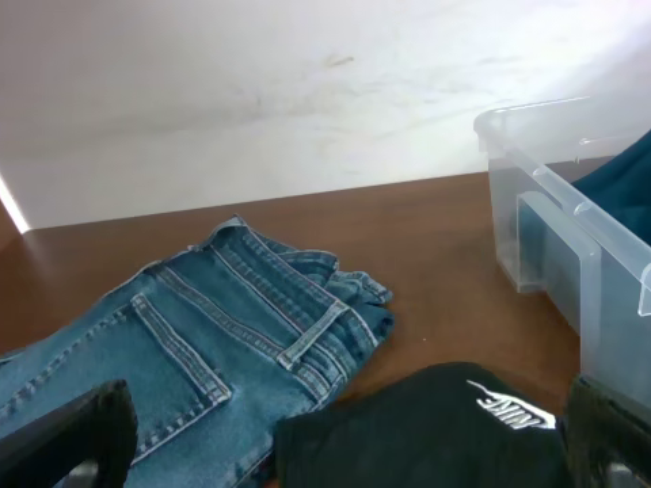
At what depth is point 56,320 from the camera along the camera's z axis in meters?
0.47

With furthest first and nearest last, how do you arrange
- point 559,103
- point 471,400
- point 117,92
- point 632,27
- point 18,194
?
point 18,194
point 117,92
point 632,27
point 559,103
point 471,400

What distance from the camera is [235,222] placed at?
437 millimetres

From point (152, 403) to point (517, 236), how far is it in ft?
0.96

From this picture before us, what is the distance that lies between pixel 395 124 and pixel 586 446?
21.16 inches

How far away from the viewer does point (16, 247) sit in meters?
0.67

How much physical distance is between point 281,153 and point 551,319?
414mm

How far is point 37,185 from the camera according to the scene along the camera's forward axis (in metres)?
0.68

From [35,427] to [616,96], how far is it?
448mm

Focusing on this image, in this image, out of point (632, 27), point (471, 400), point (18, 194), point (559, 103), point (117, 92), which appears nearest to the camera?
point (471, 400)

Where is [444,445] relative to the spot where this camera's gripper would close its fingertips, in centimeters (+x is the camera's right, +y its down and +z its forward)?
(5.4, 6.6, 11.9)

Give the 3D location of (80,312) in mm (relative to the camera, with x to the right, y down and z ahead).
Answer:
(-256, 72, 475)

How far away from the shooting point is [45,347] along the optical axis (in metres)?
0.35

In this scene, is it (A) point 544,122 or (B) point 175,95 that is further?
(B) point 175,95

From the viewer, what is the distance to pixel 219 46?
0.56 meters

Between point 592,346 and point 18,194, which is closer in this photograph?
point 592,346

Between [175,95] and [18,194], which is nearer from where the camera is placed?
[175,95]

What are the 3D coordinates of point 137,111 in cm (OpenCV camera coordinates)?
(-25.3, -17.9, 60.9)

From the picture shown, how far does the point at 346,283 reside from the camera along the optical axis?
37.3 centimetres

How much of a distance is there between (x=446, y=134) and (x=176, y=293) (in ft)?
1.31

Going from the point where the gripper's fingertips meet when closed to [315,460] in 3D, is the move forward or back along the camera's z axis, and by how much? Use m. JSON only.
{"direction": "forward", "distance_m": 0.138}

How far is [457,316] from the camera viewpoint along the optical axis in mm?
359

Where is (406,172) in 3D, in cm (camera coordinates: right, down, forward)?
(11.4, -10.0, 61.4)

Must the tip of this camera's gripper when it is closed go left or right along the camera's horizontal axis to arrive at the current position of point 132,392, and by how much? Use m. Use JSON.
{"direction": "left", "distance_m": 0.130}

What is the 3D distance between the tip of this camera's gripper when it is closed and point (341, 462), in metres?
0.15

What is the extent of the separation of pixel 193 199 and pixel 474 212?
0.41 m

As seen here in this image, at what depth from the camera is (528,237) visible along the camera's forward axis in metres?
0.33
